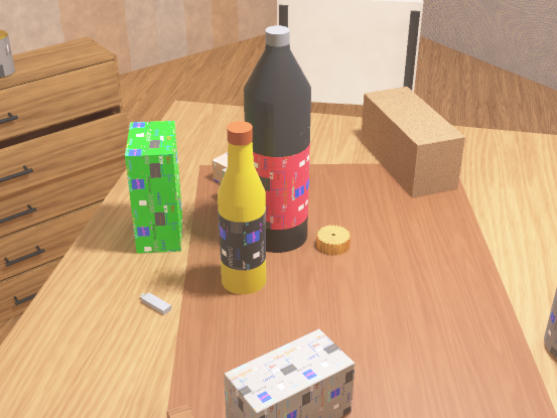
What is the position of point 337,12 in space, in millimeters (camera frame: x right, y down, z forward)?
(172, -570, 2253)

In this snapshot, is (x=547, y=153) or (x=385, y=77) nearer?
(x=547, y=153)

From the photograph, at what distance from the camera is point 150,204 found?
3.451ft

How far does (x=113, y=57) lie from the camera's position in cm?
217.3

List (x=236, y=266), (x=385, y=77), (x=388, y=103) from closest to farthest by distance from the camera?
(x=236, y=266) → (x=388, y=103) → (x=385, y=77)

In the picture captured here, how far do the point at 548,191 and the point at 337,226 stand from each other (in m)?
0.353

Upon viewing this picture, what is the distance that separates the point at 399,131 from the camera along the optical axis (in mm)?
1214

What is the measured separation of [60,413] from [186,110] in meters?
0.744

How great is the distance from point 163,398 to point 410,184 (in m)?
0.537

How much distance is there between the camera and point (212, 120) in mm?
1436

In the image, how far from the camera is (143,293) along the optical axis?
3.329 feet

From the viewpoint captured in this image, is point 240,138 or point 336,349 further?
point 240,138

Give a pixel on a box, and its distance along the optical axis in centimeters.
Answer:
(154, 186), 103.7 centimeters

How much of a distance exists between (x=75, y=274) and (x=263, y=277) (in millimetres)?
258

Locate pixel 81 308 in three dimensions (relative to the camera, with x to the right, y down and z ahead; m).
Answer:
(-0.253, 0.128, 0.998)

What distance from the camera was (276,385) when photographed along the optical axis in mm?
788

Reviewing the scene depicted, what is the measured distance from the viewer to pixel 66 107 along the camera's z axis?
2.139 metres

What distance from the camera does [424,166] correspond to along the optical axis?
119.0cm
